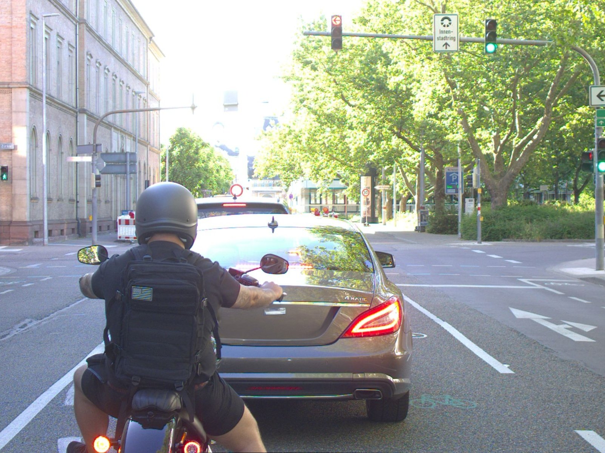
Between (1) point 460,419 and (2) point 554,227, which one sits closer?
(1) point 460,419

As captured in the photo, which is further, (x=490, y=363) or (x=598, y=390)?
(x=490, y=363)

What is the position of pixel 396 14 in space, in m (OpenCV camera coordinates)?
(3.81, -8.51, 52.44)

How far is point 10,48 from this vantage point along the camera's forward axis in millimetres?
48114

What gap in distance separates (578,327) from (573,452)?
8673 mm

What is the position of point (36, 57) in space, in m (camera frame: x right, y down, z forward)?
(-9.93, -6.28, 48.10)

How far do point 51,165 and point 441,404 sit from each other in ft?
140

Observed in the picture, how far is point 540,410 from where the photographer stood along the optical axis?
9.74 m

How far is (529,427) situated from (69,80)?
4944cm

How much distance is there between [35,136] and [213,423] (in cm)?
4423

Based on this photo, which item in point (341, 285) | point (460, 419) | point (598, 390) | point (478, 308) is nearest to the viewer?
point (341, 285)

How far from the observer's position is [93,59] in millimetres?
60478

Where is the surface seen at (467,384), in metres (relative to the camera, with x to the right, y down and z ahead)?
(1.39, 1.33, 10.98)

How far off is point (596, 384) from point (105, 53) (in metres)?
55.2

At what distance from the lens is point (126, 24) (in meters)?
72.2

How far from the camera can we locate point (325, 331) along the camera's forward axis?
8.02m

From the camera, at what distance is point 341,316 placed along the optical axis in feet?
26.4

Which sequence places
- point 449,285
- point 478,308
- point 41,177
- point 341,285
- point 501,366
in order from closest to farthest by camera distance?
point 341,285
point 501,366
point 478,308
point 449,285
point 41,177

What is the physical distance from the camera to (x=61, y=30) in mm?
53420

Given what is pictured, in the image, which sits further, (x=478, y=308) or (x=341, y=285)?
(x=478, y=308)

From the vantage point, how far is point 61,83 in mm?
53688

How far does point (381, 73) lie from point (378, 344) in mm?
62791

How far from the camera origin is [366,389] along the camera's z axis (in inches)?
313
